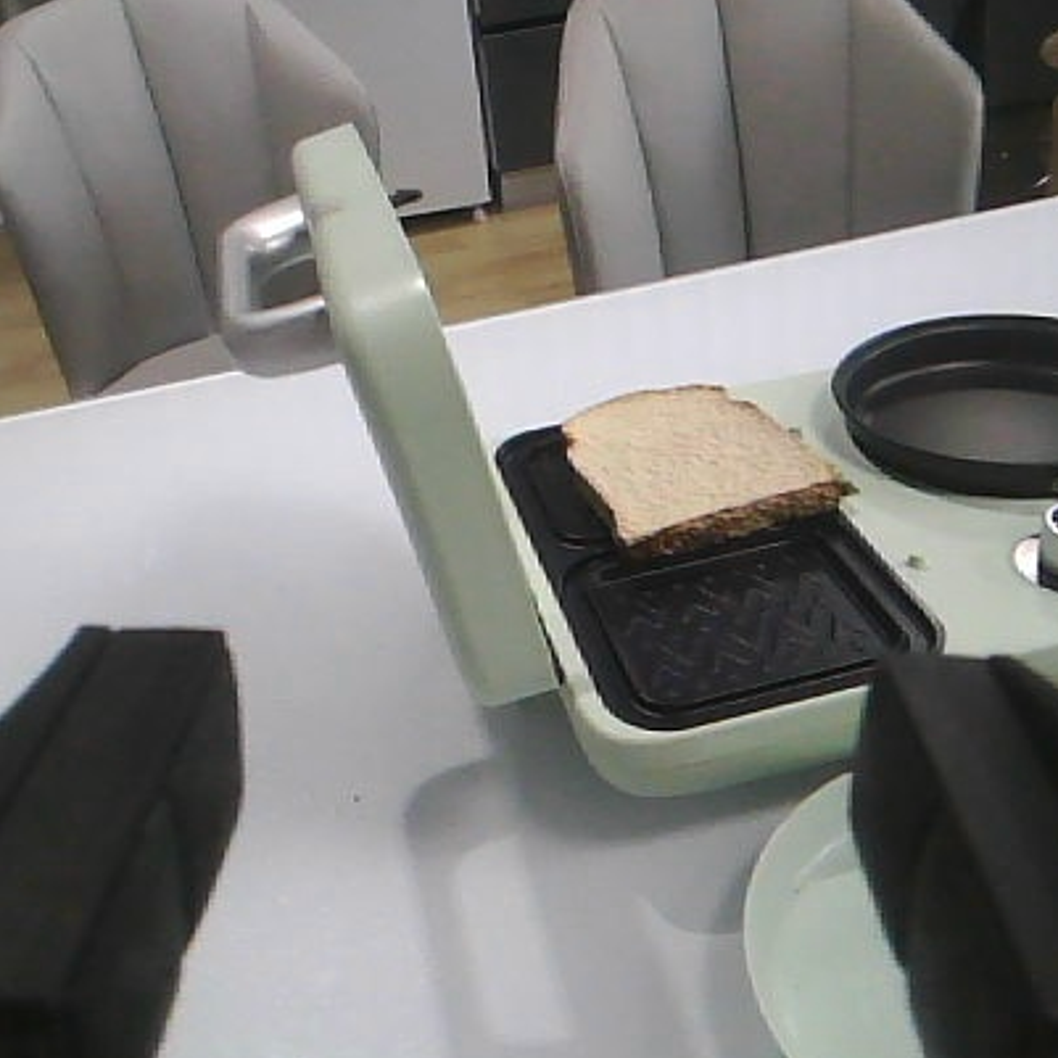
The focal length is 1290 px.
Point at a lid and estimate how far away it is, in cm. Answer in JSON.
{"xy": [383, 320], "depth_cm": 37.2}
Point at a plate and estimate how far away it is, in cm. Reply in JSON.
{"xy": [824, 972], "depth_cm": 43.5}
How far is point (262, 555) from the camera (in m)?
0.717
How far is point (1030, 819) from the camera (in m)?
0.087
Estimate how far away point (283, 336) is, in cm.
41.0
